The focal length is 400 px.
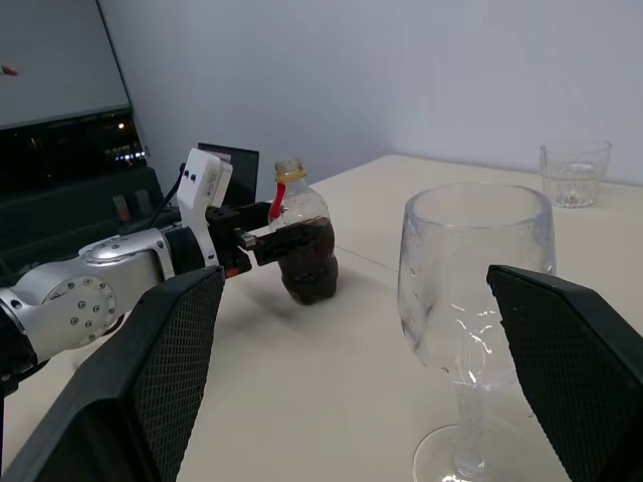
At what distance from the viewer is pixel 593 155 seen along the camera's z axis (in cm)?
54.0

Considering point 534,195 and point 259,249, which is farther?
point 259,249

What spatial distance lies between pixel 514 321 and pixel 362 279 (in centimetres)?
37.4

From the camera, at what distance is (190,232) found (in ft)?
1.14

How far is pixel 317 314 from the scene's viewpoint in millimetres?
415

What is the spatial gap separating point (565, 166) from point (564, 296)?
56.4cm

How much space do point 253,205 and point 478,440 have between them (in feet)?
0.91

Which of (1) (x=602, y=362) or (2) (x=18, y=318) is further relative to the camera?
(2) (x=18, y=318)

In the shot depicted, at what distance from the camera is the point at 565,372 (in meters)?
0.07

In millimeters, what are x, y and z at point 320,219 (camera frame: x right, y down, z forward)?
(5, -17, 387)

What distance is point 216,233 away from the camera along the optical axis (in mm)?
354

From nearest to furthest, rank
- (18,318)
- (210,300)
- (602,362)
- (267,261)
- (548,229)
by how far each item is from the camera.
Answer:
(602,362), (210,300), (548,229), (18,318), (267,261)

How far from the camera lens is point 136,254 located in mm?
321

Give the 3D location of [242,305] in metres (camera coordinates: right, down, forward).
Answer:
(-0.082, 0.077, 0.446)

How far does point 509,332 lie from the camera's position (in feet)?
0.31

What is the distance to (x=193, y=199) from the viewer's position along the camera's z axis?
13.26 inches

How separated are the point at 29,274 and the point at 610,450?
1.147 ft

